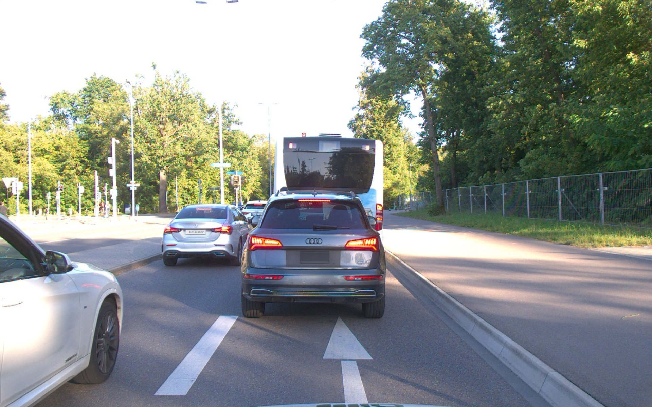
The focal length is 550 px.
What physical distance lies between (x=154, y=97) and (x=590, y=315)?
220 ft

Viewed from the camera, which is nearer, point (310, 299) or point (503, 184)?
point (310, 299)

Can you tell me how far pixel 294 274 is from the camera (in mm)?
6473

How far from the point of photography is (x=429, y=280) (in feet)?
31.5

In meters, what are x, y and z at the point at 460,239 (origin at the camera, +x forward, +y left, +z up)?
(18.02, -4.25, -1.23)

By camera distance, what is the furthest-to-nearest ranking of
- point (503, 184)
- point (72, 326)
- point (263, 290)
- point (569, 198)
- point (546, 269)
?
1. point (503, 184)
2. point (569, 198)
3. point (546, 269)
4. point (263, 290)
5. point (72, 326)

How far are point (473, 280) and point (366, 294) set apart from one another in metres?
3.28

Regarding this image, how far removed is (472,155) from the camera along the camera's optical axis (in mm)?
40855

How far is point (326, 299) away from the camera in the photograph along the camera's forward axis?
6.59m

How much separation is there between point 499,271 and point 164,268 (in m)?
7.29

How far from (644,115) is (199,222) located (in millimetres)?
15052

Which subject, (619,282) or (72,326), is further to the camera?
(619,282)

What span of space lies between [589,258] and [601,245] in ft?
9.45

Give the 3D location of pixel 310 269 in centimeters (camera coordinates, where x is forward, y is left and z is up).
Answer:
(648, 24, -78)

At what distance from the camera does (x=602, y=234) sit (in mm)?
15754

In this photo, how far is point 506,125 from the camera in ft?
95.0

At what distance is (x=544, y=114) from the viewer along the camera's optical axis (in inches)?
1170

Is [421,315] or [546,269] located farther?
[546,269]

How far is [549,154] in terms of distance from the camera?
27265 millimetres

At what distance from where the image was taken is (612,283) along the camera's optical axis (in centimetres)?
842

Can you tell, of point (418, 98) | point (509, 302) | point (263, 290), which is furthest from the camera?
point (418, 98)

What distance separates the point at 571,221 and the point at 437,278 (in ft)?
45.4

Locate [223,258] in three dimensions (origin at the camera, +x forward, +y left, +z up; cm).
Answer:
(1263, 248, -129)
